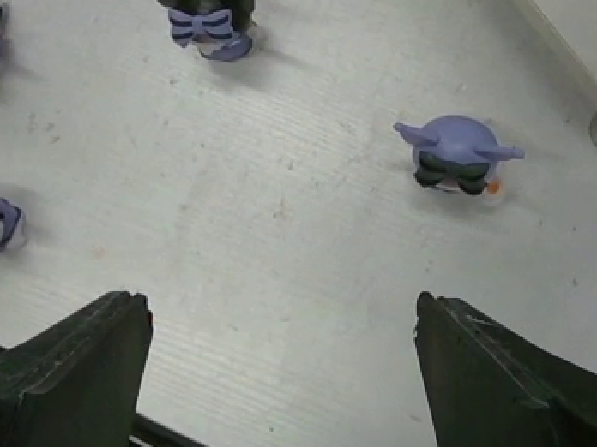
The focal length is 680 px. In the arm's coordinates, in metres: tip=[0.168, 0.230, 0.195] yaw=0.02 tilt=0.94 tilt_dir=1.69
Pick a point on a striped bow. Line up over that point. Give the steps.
Striped bow: at (215, 23)
Where the gripper would land: (328, 253)
Error right in the picture ≈ -0.047 m
Error up in the picture ≈ 0.104 m
Picture right, in the arm's axes = (cos(yaw), sin(yaw)) = (cos(0.02), sin(0.02)) = (1.000, 0.020)
Picture up, in the arm's axes = (-sin(yaw), cos(yaw)) = (-0.020, 1.000)
Move = error right × picture right + error up × picture up = -0.047 × (1.000, 0.020) + 0.104 × (-0.020, 1.000) = (-0.049, 0.103) m
Target = tip + move = (0.168, 0.230) + (-0.049, 0.103) = (0.119, 0.333) m
Distance to move = √((-0.049)² + 0.103²) = 0.114 m
Lined up to begin with (within 0.02 m)? 0.114 ≥ 0.02, so no
